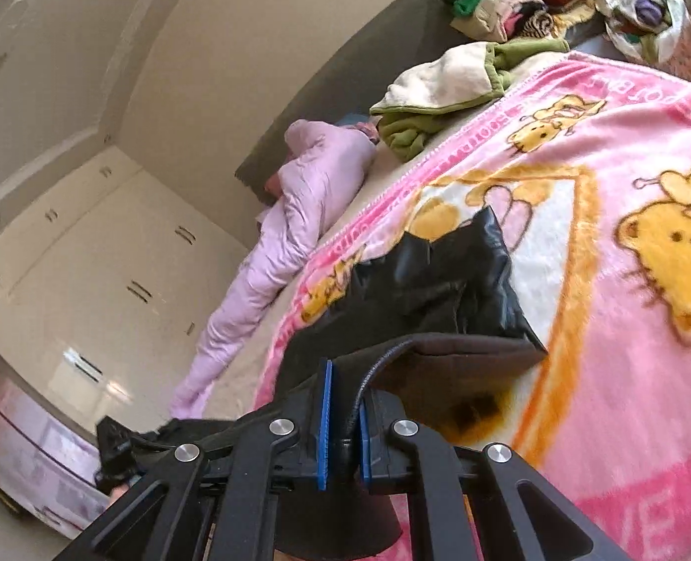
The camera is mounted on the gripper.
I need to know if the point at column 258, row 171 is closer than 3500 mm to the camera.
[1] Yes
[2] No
1
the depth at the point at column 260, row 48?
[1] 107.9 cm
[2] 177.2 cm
2
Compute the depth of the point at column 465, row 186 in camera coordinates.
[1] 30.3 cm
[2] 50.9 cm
2
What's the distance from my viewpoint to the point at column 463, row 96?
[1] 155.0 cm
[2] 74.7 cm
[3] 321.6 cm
2
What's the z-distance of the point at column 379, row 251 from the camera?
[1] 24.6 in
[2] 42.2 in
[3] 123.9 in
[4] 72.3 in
1
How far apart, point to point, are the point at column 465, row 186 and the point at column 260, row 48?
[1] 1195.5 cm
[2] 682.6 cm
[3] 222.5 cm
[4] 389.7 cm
3
